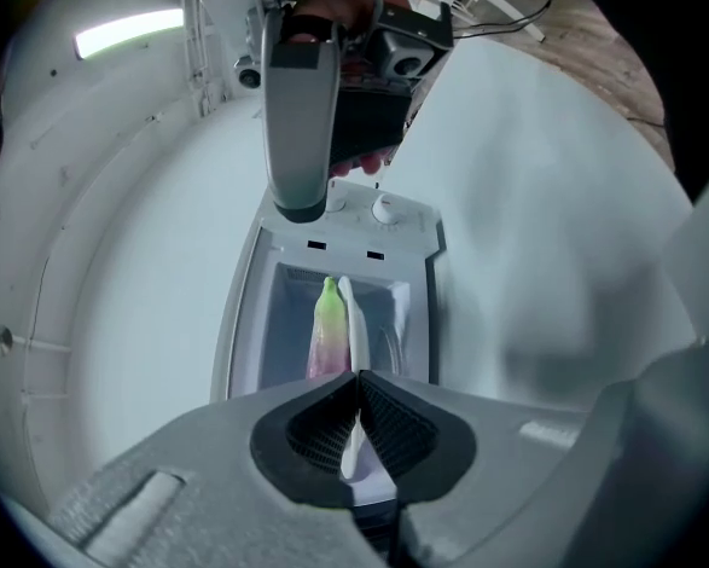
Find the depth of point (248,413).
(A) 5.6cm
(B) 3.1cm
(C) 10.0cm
A
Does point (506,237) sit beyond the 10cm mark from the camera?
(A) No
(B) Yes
B
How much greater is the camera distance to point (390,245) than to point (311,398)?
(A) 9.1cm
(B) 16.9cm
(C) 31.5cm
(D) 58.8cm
B
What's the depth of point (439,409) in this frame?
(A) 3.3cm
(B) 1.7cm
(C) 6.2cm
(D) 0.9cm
C
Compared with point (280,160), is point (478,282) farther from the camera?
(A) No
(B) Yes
B
